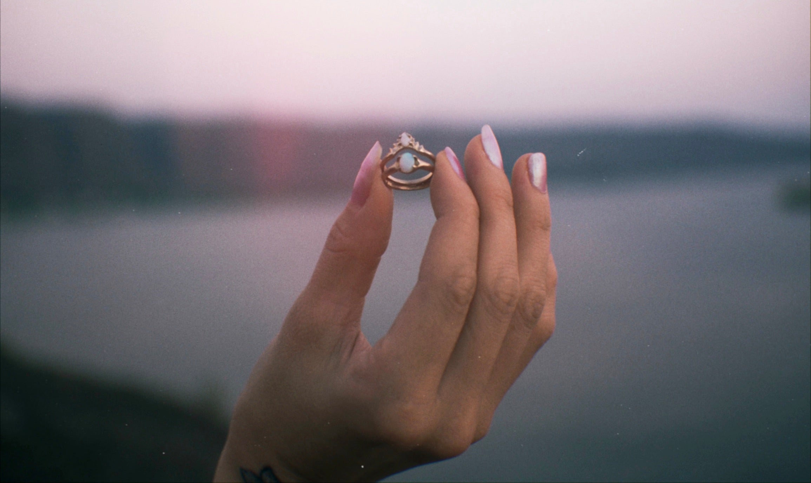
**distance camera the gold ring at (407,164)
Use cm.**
Roughly 22.8 centimeters

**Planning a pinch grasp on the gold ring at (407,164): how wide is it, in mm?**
Roughly 21 millimeters

